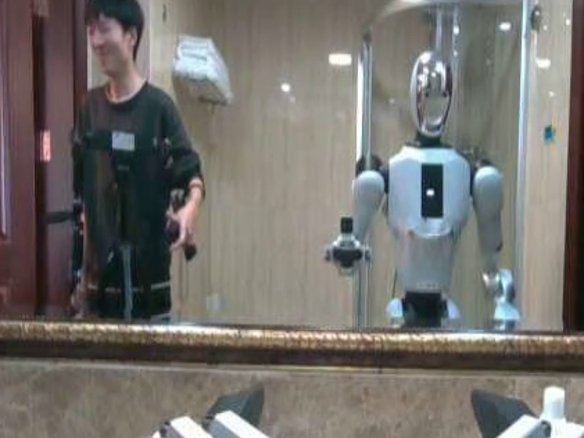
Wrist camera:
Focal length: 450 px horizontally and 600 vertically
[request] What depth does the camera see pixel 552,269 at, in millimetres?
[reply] Roughly 1650 millimetres.
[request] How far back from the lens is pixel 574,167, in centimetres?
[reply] Roughly 153.7 centimetres.
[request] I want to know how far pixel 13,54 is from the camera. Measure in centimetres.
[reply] Roughly 220.4 centimetres.
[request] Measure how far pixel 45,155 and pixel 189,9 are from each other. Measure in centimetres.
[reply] Roughly 101.6 centimetres.
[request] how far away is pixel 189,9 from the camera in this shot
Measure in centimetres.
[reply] Roughly 272.4 centimetres.
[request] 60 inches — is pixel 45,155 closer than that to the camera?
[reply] No.
